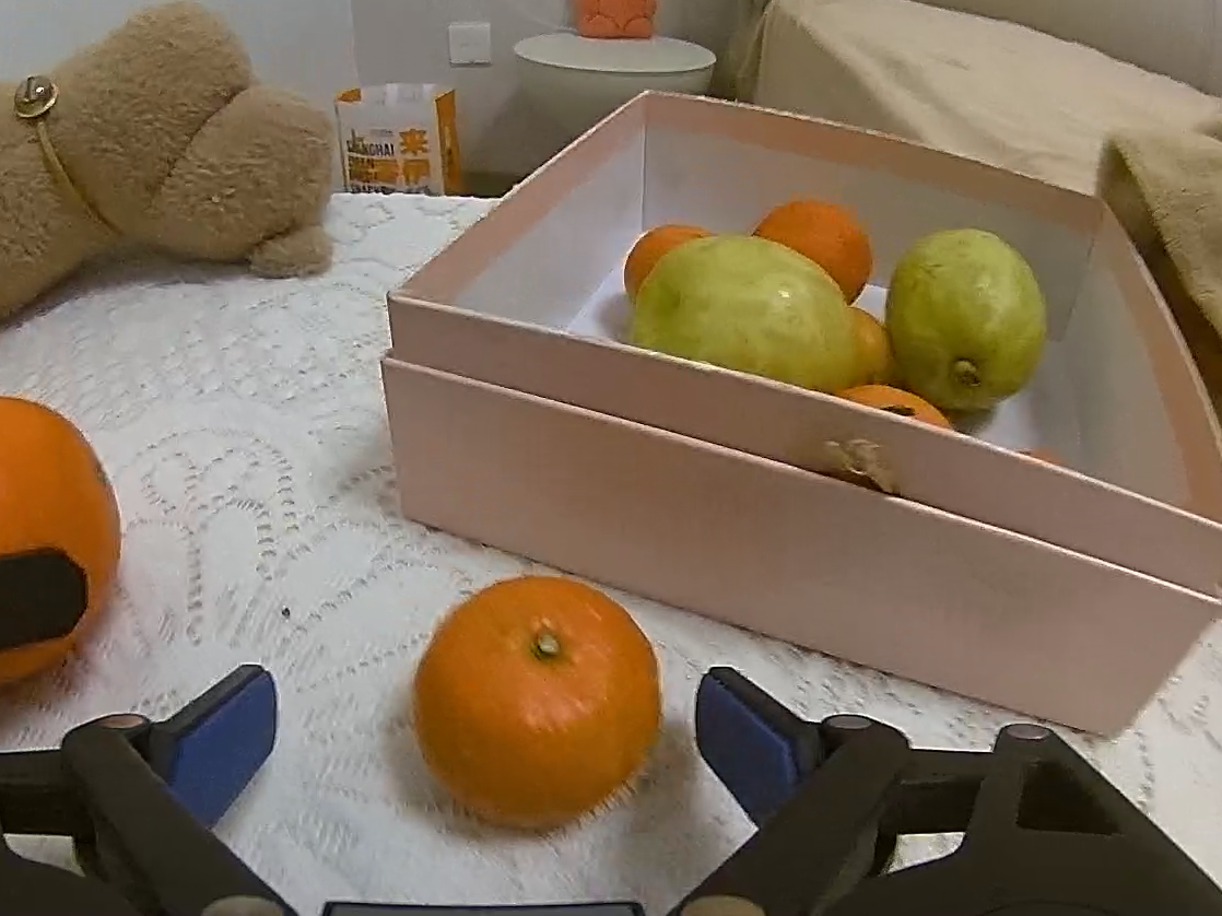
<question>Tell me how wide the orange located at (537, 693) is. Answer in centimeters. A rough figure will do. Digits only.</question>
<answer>5</answer>
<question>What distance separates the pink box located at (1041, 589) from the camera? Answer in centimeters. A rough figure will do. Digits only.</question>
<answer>14</answer>
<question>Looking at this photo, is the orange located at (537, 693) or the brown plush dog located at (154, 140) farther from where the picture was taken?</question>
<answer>brown plush dog</answer>
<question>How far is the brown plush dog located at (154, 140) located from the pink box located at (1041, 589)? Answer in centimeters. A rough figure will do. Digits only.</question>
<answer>32</answer>
